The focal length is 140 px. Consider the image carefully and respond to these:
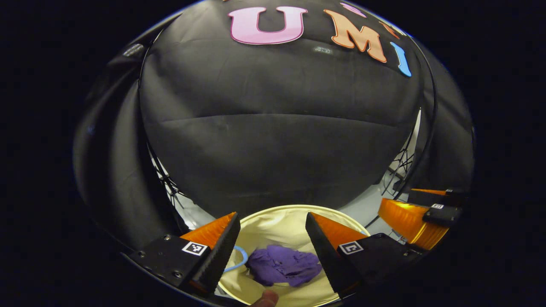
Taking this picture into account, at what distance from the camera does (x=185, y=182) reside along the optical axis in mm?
446

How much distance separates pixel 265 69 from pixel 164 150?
444mm

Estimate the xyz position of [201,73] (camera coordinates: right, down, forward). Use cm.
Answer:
(-21.2, -27.6, 29.2)

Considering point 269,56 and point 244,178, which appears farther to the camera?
point 244,178

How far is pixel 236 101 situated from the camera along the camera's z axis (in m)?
0.36

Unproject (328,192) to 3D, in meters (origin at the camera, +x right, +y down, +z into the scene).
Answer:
(0.282, 0.212, 0.626)

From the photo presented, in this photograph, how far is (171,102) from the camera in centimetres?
30.3

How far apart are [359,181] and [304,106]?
0.56 m

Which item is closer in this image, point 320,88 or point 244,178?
point 320,88

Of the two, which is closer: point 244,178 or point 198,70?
point 198,70

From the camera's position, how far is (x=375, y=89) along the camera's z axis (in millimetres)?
370

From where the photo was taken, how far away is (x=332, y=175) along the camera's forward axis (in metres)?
0.56

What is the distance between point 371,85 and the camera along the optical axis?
362 mm

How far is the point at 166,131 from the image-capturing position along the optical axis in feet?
1.11

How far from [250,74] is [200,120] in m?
0.22

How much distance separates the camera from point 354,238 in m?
0.08

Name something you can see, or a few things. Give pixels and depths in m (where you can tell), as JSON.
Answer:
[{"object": "black booth wall", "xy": [277, 140], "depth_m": 0.443}, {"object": "purple clothes", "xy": [283, 266]}, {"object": "laundry hamper", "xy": [273, 215]}]

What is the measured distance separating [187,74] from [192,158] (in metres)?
0.31
